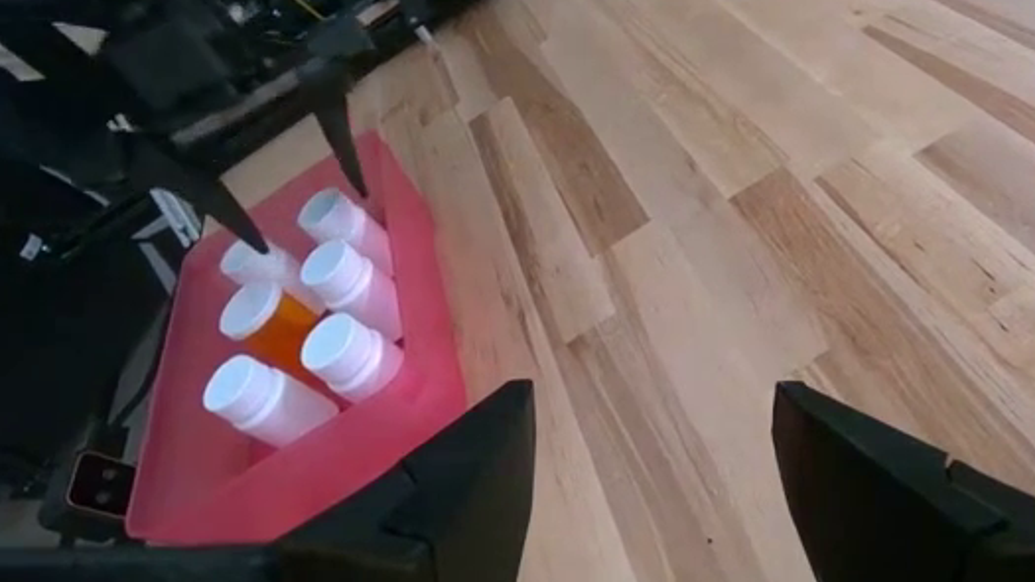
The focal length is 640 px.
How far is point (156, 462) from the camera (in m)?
0.38
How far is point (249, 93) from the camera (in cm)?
37.4
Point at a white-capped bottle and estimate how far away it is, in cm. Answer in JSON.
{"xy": [251, 267], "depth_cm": 42.7}
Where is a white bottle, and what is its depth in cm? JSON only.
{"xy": [273, 409], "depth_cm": 37.0}
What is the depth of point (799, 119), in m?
0.39
